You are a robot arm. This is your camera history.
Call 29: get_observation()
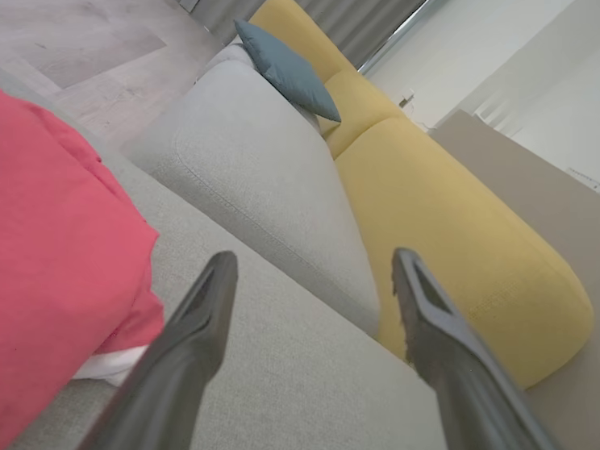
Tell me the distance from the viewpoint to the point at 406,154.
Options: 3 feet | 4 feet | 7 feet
4 feet
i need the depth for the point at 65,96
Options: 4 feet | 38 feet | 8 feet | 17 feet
4 feet
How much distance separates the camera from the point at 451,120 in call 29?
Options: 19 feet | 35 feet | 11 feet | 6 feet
6 feet
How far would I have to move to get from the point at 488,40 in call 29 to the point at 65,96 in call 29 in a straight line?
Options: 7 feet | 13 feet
7 feet
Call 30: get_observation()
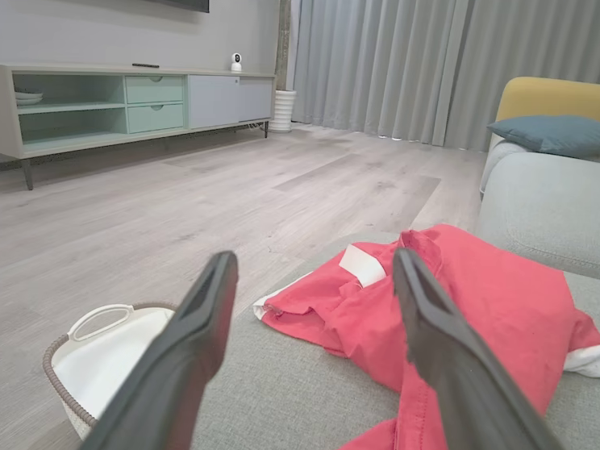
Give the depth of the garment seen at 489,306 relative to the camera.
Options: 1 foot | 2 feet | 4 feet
1 foot
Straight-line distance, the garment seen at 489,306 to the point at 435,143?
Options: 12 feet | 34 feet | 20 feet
12 feet
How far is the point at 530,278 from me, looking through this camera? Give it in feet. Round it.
1 foot
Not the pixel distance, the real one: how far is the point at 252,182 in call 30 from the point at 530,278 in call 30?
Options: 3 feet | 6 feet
6 feet
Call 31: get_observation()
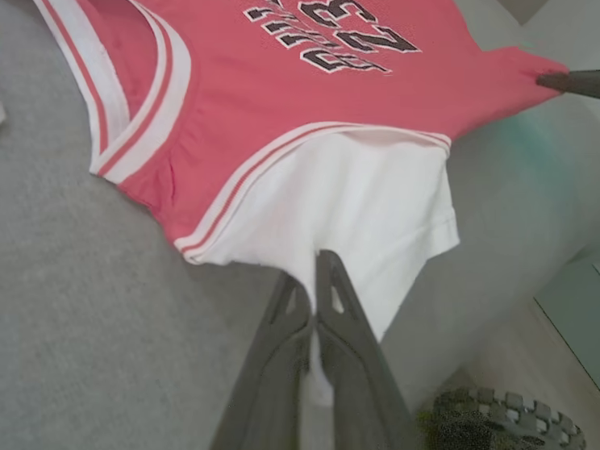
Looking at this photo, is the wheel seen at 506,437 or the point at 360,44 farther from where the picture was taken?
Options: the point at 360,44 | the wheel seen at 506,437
the wheel seen at 506,437
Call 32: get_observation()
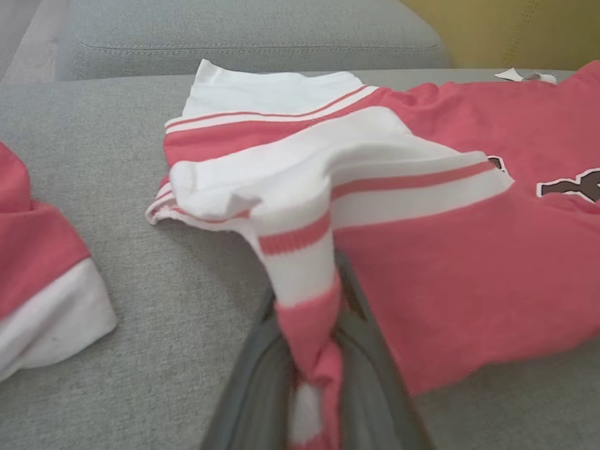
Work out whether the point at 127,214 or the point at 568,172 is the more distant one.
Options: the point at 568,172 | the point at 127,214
the point at 568,172
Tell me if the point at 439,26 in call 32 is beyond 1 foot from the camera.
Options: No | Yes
Yes
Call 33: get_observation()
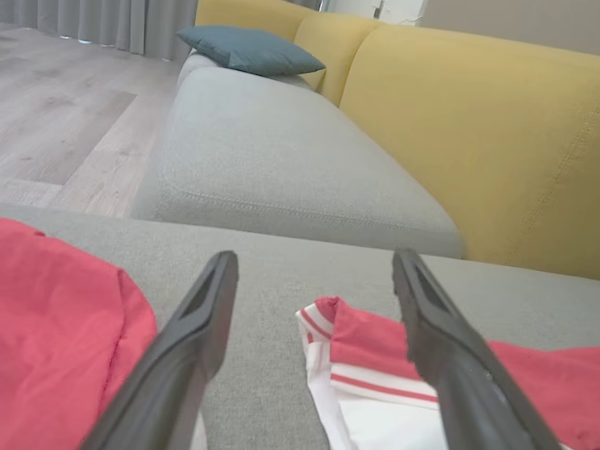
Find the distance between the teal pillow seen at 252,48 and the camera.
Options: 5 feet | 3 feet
5 feet
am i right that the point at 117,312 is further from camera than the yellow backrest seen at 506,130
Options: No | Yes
No
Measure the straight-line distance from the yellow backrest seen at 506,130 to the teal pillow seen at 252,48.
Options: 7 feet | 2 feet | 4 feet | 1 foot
4 feet
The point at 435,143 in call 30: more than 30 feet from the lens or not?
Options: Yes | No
No
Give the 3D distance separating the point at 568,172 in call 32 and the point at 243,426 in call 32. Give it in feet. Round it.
1 foot
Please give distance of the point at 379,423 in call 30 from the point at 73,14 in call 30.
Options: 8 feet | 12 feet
8 feet
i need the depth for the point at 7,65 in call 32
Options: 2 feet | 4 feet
4 feet
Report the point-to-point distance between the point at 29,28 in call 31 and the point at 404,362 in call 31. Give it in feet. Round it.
1 foot
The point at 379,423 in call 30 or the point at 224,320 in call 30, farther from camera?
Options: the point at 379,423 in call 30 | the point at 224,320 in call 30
the point at 379,423 in call 30
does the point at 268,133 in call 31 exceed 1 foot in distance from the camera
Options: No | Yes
No
